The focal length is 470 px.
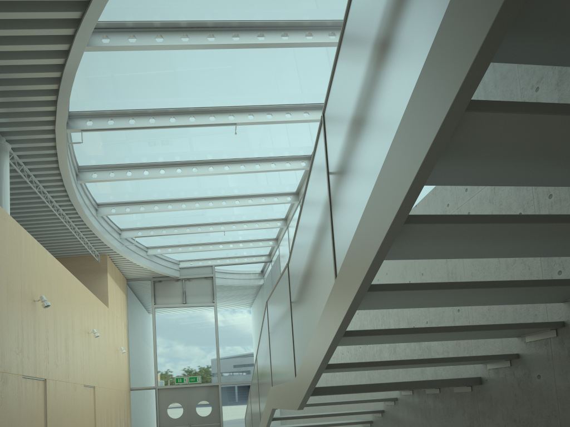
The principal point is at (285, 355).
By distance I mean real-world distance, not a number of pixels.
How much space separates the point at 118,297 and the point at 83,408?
206 inches

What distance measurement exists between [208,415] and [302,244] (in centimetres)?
1240

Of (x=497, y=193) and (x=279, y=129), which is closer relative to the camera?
(x=497, y=193)

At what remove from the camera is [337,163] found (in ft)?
8.10

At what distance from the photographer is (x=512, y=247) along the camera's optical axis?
2278 mm

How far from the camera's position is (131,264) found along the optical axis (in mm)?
13546

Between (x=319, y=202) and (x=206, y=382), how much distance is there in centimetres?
1284

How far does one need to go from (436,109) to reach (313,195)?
5.53 ft

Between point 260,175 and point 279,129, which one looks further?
point 260,175

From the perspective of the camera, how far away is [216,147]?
8421 mm

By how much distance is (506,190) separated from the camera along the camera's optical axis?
11.6 ft

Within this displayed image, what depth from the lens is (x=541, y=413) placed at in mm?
3271

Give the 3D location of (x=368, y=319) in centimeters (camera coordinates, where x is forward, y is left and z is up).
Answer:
(667, -117, 49)

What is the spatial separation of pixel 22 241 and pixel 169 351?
8.79 m

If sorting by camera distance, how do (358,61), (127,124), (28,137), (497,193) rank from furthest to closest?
(127,124) → (28,137) → (497,193) → (358,61)

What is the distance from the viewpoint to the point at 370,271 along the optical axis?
6.69ft

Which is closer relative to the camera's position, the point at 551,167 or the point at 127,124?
the point at 551,167

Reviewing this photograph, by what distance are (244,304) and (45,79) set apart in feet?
34.3

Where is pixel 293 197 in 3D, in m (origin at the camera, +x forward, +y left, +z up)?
(10.98, -0.20, 3.65)

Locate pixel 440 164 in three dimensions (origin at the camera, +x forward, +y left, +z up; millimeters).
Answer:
(1720, -564, 692)

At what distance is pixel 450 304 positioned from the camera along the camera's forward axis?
284 cm

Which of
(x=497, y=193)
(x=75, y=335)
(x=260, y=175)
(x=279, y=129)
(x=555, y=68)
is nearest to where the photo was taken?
(x=555, y=68)

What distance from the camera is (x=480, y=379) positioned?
3.98 meters
